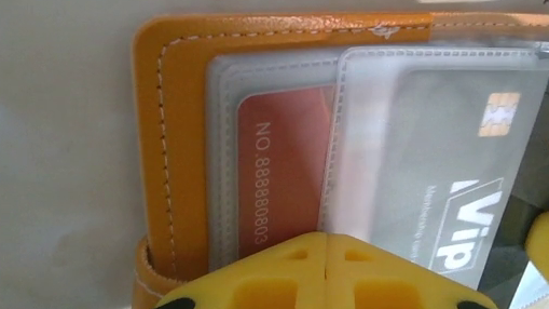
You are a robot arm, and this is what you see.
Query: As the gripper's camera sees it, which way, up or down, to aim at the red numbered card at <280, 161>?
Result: Up.
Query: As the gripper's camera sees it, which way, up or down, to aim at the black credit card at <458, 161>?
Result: Up.
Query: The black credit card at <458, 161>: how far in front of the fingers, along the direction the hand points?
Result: 1.3 cm.
